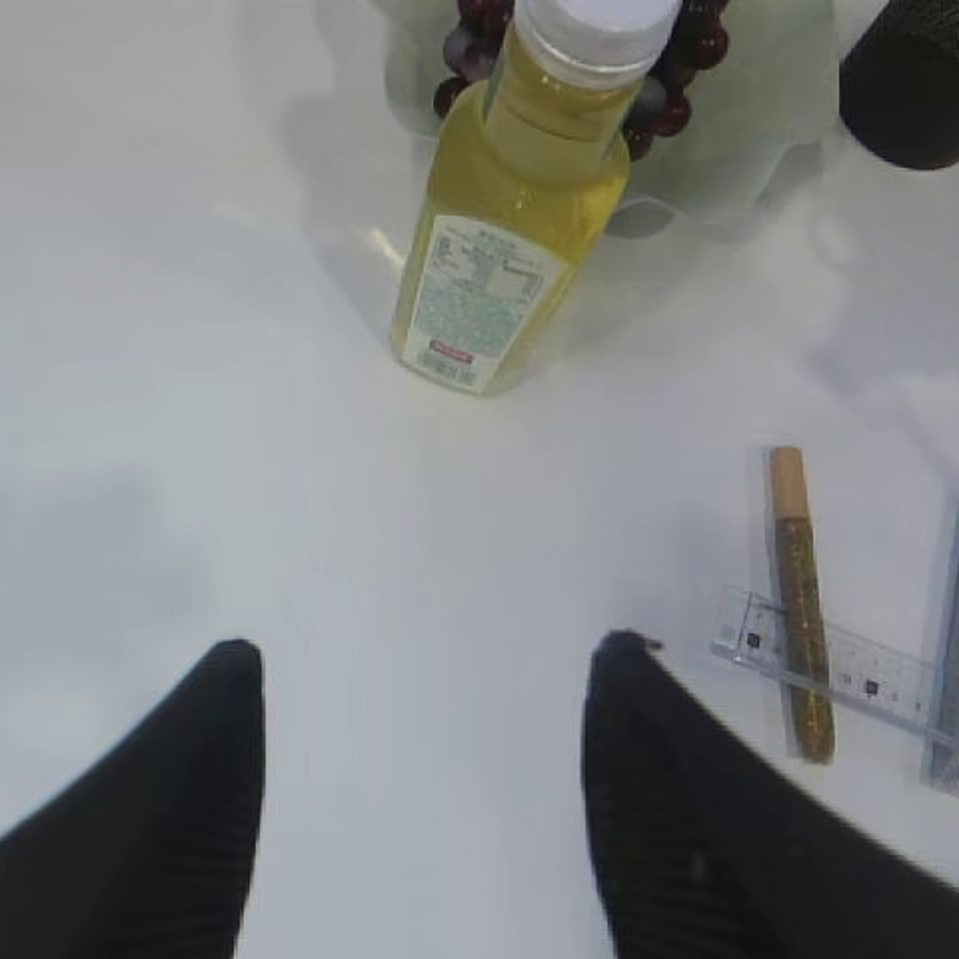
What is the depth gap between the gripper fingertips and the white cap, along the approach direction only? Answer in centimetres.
Along the tool axis, the white cap sits beyond the tool tip by 16.6 cm.

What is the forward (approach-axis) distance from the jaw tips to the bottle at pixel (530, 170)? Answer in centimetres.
Counting only the direction the gripper points, the bottle at pixel (530, 170) is ahead of the jaw tips by 20.1 cm.

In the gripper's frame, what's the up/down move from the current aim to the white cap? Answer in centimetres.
According to the wrist camera, the white cap sits relative to the claw's center line at 7.8 cm up.

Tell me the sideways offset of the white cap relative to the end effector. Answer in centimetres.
The sideways correction needed to align the end effector with the white cap is 4.3 cm to the right.

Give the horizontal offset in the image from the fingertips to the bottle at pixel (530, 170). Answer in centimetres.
To be in line with the bottle at pixel (530, 170), the fingertips should slide 3.2 cm to the right.

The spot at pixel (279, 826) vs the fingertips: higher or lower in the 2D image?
In the 2D image, the spot at pixel (279, 826) appears lower than the fingertips.

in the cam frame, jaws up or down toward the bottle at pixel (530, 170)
The gripper, to aim squarely at the bottle at pixel (530, 170), must move in the image up.

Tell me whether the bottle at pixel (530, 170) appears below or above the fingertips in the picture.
The bottle at pixel (530, 170) appears above the fingertips in the picture.

